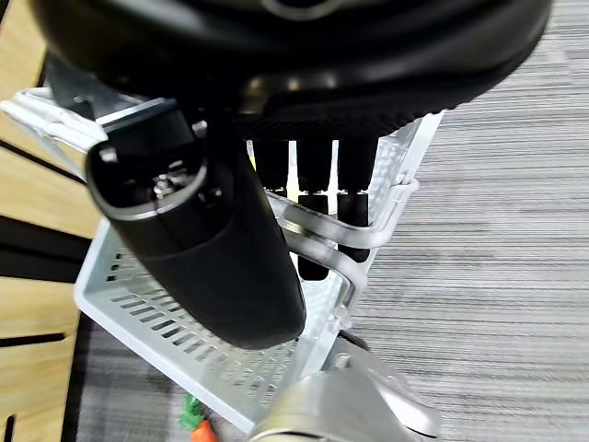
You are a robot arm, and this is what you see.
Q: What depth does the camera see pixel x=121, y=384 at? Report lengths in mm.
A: 610 millimeters
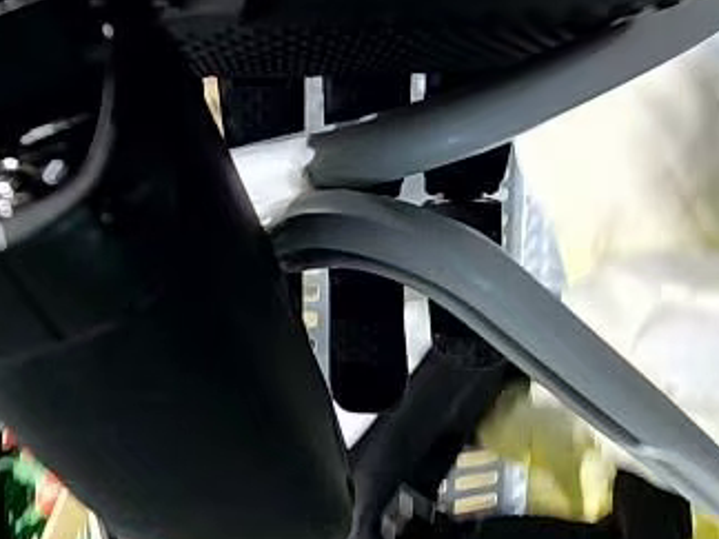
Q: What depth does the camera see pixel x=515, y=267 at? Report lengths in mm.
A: 111 millimeters
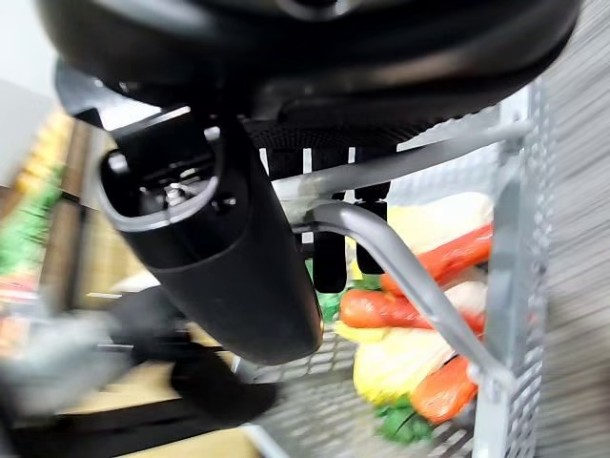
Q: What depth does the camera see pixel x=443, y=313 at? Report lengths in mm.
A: 105 millimeters
